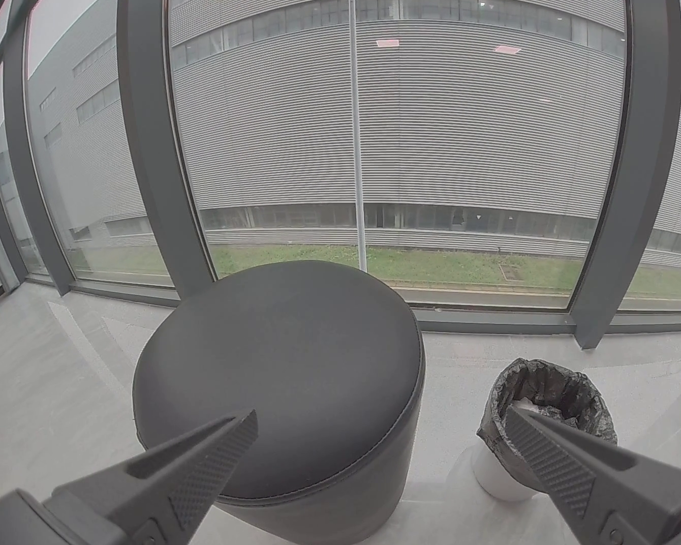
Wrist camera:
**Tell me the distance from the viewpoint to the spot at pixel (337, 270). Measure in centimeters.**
34.7 cm

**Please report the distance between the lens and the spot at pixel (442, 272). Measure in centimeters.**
82.7 cm

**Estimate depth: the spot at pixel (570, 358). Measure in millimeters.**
636 mm

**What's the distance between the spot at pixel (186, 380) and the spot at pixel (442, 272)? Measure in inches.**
30.8 in

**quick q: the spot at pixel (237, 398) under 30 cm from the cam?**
yes

